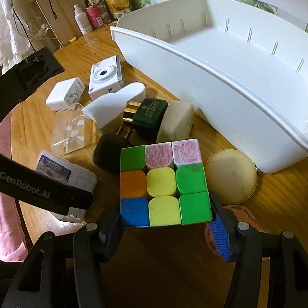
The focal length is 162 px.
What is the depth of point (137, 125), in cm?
15.0
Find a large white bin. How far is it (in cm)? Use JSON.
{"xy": [244, 78], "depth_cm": 20.0}
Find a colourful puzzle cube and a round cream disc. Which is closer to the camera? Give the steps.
Colourful puzzle cube: at (162, 182), depth ≈ 9.6 cm
Round cream disc: at (231, 174), depth ≈ 13.5 cm
Comparison: 9.6 < 13.5
Answer: colourful puzzle cube
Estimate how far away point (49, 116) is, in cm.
22.9
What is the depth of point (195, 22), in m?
0.265
